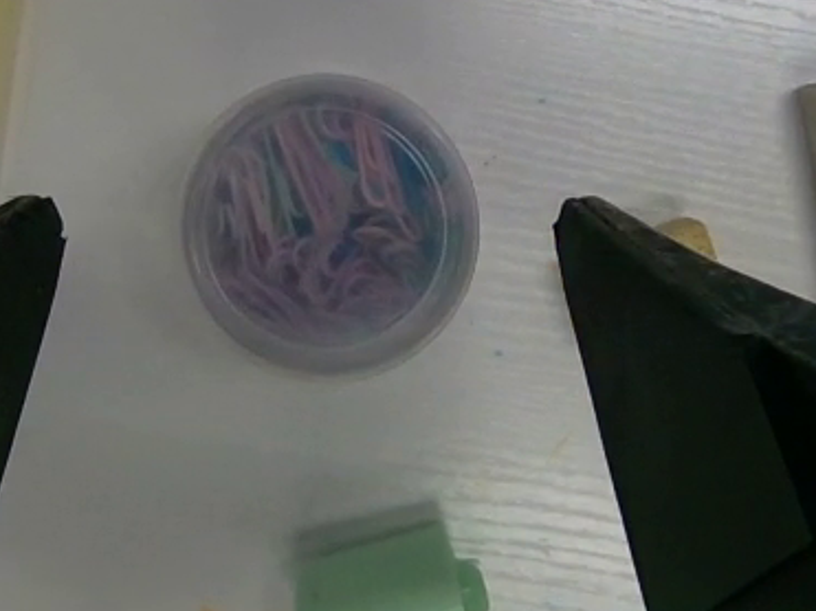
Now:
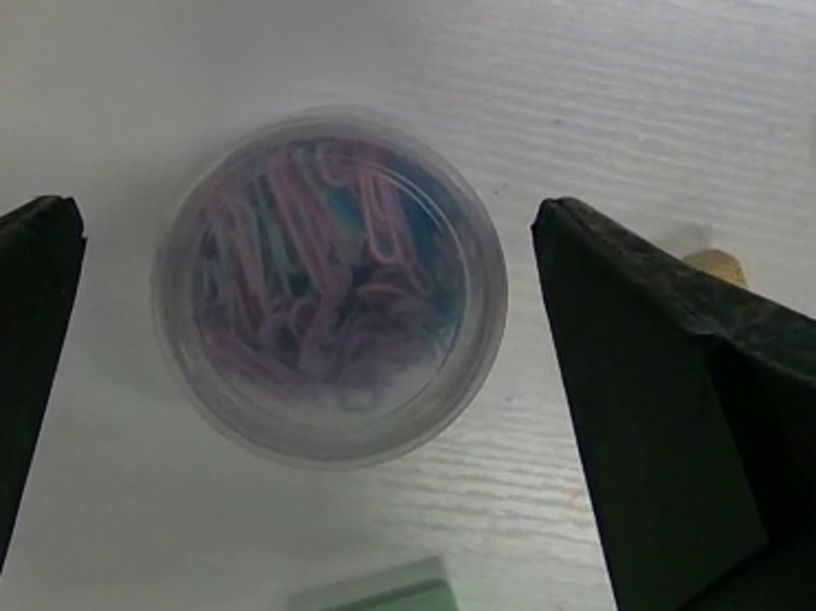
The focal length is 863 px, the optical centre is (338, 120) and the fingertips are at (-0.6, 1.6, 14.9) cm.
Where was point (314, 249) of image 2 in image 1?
[315, 195]
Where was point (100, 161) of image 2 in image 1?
[134, 127]
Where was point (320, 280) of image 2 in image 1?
[320, 223]
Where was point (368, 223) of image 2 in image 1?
[362, 173]
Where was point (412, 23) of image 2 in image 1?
[412, 12]
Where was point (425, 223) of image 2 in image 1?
[413, 175]
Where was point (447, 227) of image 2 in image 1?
[432, 179]
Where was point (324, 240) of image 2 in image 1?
[324, 188]
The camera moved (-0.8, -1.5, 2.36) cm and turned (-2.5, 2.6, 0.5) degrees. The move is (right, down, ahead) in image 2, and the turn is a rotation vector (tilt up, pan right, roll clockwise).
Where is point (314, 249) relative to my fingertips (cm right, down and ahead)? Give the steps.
Match in image 1: (315, 195)
Lens distortion: small
Corrected for the turn = (315, 195) rotated by (2.5, -2.6, -0.5) degrees = (276, 158)
Shift in y = 158 - 249 = -91 px
Pixels from centre = 158 - 120 = 38 px
Depth = (focal length * move down - pixels from centre * move ahead) / shift = (863 * (-1.5) - 38 * 2.36) / (-91) = (-1294.5 - 89.68) / (-91) = -1384.18 / (-91) = 15.2 cm
Right of the camera = (x - centre x) * depth / focal length = (314 - 338) * 15.2 / 863 = -0.4 cm
Down from the camera = (y - centre y) * depth / focal length = (249 - 120) * 15.2 / 863 = 2.3 cm
Offset = (right, down, depth) - fingertips = (-0.4, 2.3, 15.2) - (-0.6, 1.6, 14.9) = (0.2, 0.7, 0.3) cm
Between the fingers? yes
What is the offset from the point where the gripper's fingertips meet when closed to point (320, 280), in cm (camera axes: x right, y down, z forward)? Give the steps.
Match in image 1: (320, 223)
Lens distortion: small
Corrected for the turn = (320, 223) rotated by (2.5, -2.6, -0.5) degrees = (282, 185)
Shift in y = 185 - 280 = -95 px
Pixels from centre = 185 - 120 = 65 px
Depth = (focal length * move down - pixels from centre * move ahead) / shift = (863 * (-1.5) - 65 * 2.36) / (-95) = (-1294.5 - 153.4) / (-95) = -1447.9 / (-95) = 15.2 cm
Right of the camera = (x - centre x) * depth / focal length = (320 - 338) * 15.2 / 863 = -0.3 cm
Down from the camera = (y - centre y) * depth / focal length = (280 - 120) * 15.2 / 863 = 2.8 cm
Offset = (right, down, depth) - fingertips = (-0.3, 2.8, 15.2) - (-0.6, 1.6, 14.9) = (0.3, 1.2, 0.3) cm
Between the fingers? yes
